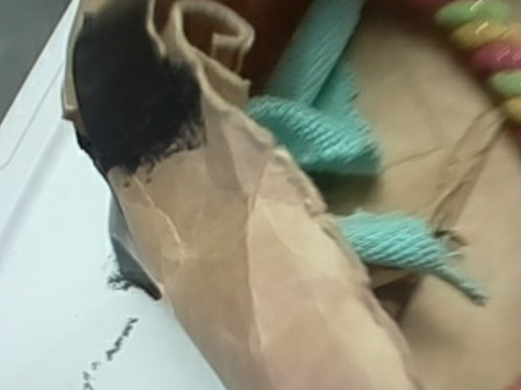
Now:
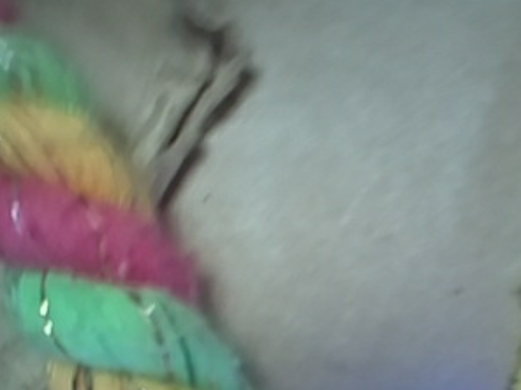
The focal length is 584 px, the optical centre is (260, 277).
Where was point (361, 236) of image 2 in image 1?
out of view
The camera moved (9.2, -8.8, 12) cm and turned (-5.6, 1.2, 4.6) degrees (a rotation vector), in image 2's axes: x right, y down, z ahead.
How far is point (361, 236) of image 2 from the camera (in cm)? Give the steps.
Same point in image 1: out of view, so can't triangulate
Depth by eye ≈ 6.6 cm
